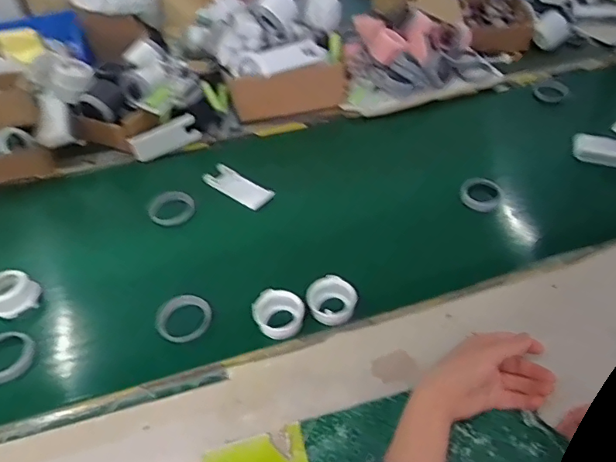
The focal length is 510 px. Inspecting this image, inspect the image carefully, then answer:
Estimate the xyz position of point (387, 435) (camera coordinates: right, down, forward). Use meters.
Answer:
(0.077, 0.197, 0.485)

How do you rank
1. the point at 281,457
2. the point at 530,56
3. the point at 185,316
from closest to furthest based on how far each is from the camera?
the point at 281,457 → the point at 185,316 → the point at 530,56

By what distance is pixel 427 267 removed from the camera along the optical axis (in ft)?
2.598

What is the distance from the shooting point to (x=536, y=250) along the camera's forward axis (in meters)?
0.886

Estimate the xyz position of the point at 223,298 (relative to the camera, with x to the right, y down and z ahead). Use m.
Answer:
(-0.131, 0.105, 0.804)

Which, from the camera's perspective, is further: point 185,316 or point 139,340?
point 139,340

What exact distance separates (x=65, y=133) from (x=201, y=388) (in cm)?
47.4

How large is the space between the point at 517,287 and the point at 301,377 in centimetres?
27.8

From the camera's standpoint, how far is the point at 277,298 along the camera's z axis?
0.594 metres

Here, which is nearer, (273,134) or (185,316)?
(185,316)

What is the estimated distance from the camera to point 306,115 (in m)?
0.863

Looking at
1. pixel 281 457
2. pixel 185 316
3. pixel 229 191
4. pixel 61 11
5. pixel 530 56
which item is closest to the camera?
pixel 281 457

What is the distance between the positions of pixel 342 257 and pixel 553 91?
1.670 feet

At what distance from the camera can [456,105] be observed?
894 mm

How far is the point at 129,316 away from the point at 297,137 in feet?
1.264

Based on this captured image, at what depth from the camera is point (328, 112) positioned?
2.850ft

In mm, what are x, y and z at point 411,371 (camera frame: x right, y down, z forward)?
(112, 152, 542)

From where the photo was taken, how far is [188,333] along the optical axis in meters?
0.600

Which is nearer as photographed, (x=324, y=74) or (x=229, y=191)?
(x=229, y=191)

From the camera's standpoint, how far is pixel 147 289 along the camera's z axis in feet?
2.596

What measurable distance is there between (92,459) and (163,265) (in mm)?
340

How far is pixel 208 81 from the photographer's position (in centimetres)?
85.1

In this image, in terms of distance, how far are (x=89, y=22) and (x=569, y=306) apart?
2348mm
